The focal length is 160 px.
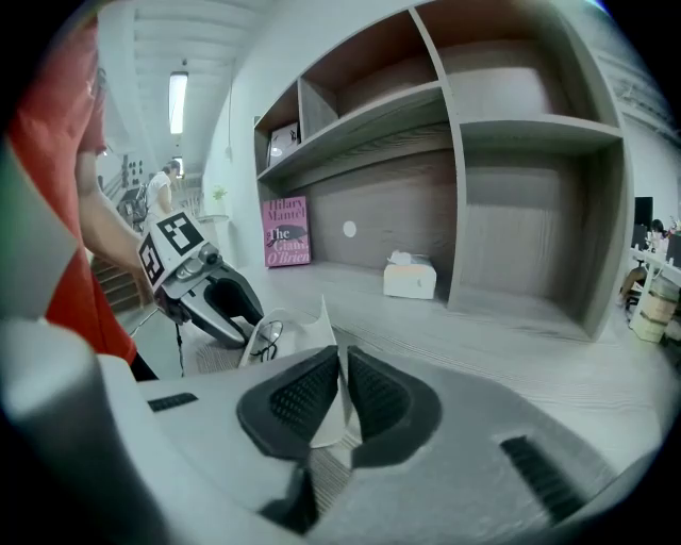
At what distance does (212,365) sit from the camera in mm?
150

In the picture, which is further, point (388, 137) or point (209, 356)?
point (388, 137)

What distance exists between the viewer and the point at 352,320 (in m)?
0.23

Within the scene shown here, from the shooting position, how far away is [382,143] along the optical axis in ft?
1.02

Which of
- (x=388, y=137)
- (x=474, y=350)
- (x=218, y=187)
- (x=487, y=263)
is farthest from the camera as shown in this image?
(x=218, y=187)

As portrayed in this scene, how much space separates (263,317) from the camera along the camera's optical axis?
220 millimetres

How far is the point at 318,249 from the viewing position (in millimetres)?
599

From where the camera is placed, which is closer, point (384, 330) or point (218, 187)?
point (384, 330)

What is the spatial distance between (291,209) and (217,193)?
4.345 ft

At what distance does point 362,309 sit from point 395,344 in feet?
0.30

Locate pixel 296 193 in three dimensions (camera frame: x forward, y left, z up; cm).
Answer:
(59.4, 18.7, 30.2)

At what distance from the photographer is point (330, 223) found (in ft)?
1.72

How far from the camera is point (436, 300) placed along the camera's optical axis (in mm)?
255

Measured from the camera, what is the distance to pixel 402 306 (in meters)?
0.26

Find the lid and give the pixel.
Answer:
(319, 335)

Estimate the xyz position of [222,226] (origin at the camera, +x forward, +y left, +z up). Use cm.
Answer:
(163.9, 144.9, 51.3)

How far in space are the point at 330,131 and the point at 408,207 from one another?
0.774 ft

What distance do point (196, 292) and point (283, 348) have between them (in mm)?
136
